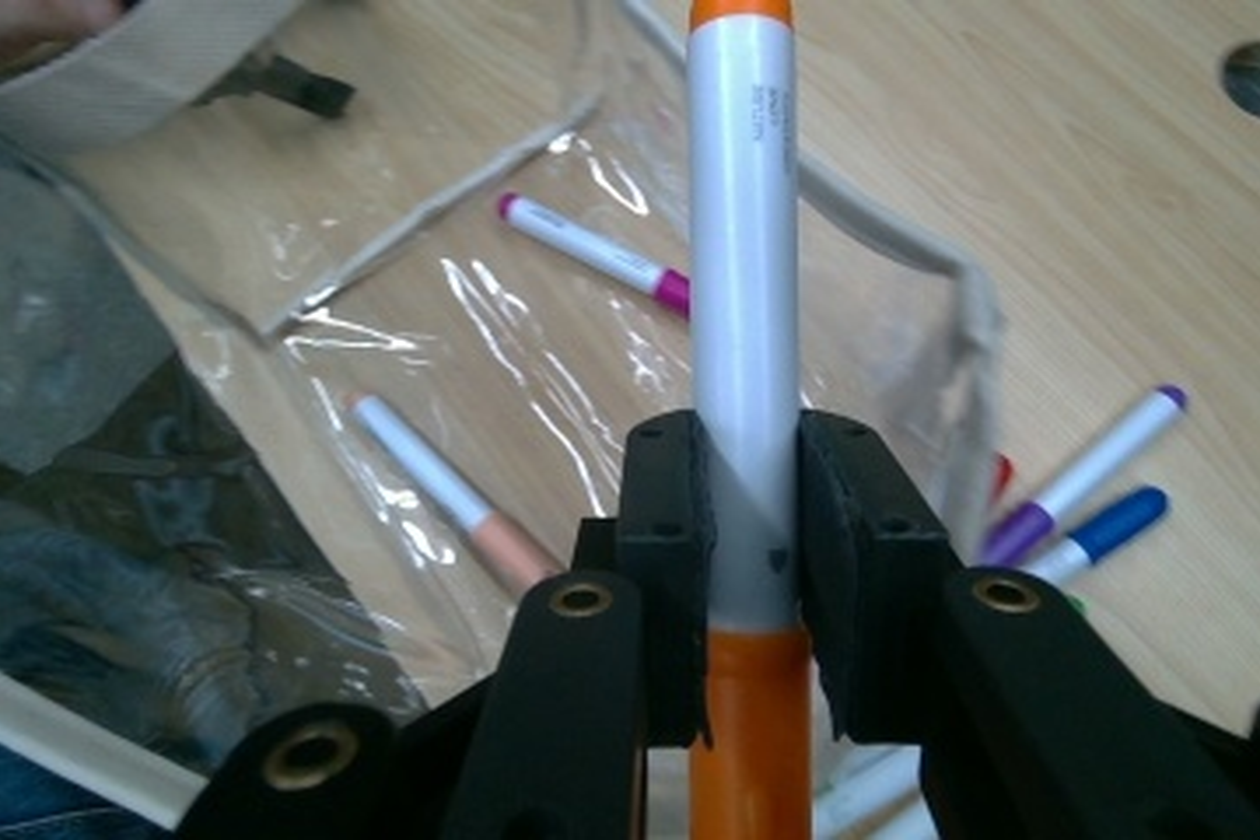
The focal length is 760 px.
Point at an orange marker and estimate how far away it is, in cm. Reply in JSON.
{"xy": [743, 246], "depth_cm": 11.4}
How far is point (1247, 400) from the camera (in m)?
0.347
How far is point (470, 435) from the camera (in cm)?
34.7
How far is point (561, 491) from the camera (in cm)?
33.9
